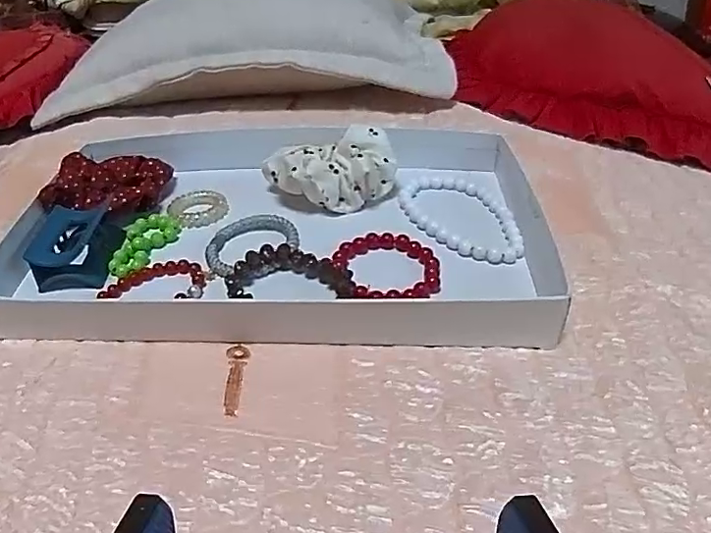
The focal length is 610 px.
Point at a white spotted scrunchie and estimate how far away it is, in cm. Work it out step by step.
Location: (331, 172)
Edge pixels: (281, 193), (394, 156)
Span in the image = √((394 - 281)² + (193 - 156)²) = 119 px
Actual span ≈ 8.2 cm
Depth = focal length × actual span / span in the image = 610 × 8.2 / 119 = 42.0 cm
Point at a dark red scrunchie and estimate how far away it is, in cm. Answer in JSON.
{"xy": [110, 177], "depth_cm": 41.3}
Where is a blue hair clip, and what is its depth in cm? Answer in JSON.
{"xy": [66, 247], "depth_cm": 36.1}
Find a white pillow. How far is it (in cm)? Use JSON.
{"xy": [252, 44], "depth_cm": 51.8}
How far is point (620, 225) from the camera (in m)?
0.394
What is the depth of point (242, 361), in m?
0.307
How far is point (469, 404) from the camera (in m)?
0.280
